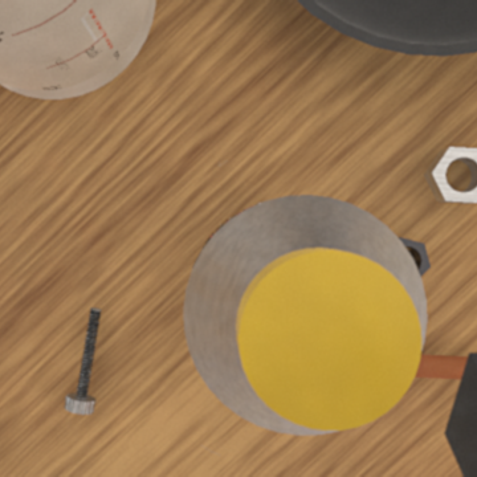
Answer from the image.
[INFO] the nut @ (475, 166) depth along approach from the gripper tips (centimeters): 12
[INFO] the bottle @ (305, 316) depth along approach from the gripper tips (centimeters): 2
[INFO] the bolt @ (81, 395) depth along approach from the gripper tips (centimeters): 9
[INFO] point (276, 469) depth along approach from the gripper tips (centimeters): 8
[INFO] the bottle @ (305, 316) lateral offset from jaws (centimeters): right: 3
[INFO] the bolt @ (81, 395) left or right of hand: left
